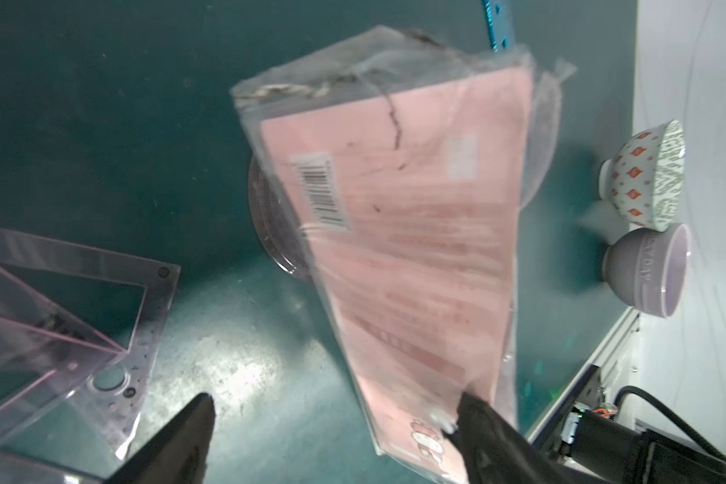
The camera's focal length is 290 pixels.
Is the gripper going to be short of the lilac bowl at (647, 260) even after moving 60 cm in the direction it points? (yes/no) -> no
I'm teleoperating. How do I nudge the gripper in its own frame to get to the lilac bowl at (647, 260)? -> right by 37.0 cm, then down by 7.7 cm, then forward by 24.0 cm
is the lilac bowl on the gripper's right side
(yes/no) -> yes
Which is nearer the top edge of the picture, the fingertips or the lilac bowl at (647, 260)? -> the lilac bowl at (647, 260)
